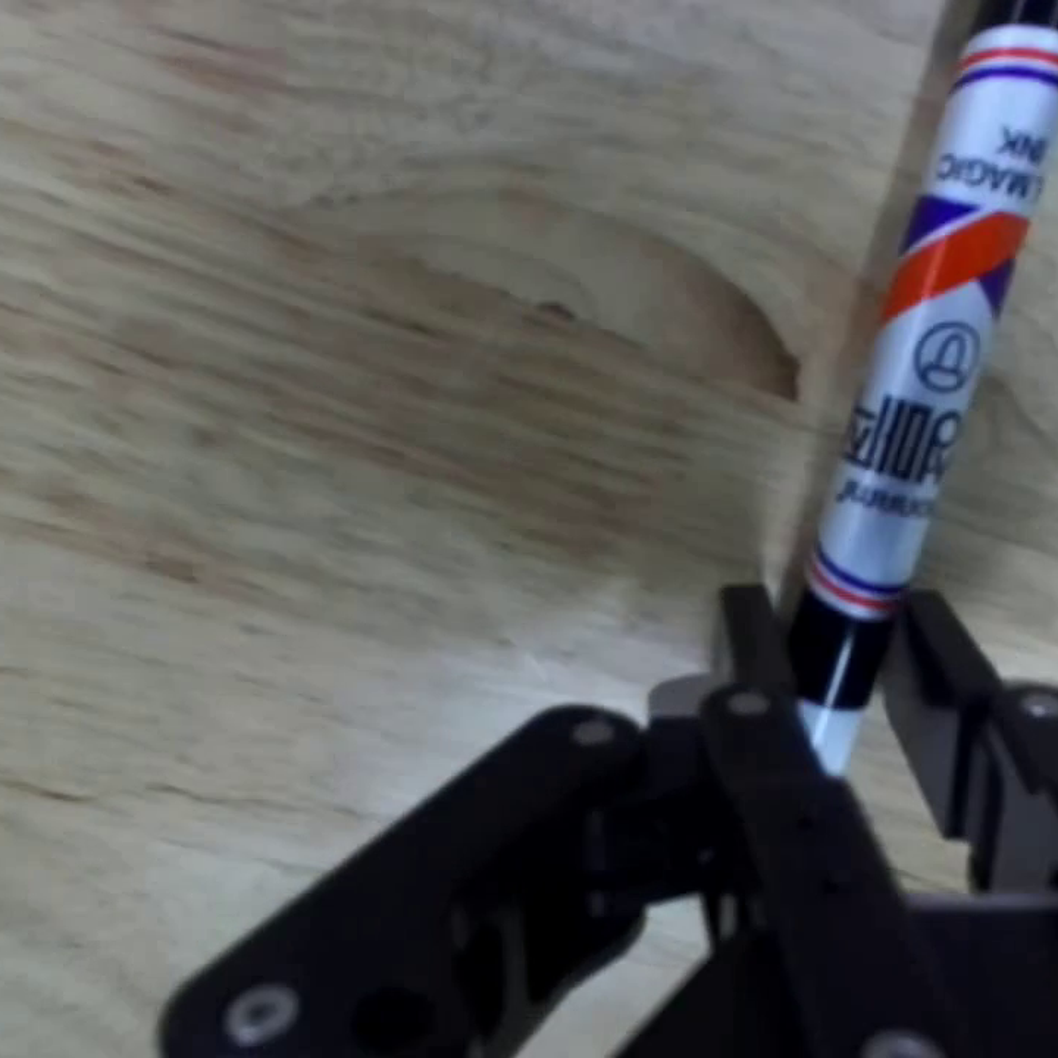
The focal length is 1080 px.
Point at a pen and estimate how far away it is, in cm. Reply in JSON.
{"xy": [932, 324], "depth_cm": 14.5}
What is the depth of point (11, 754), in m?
0.168
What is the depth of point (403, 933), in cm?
9.0
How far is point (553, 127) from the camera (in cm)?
14.5
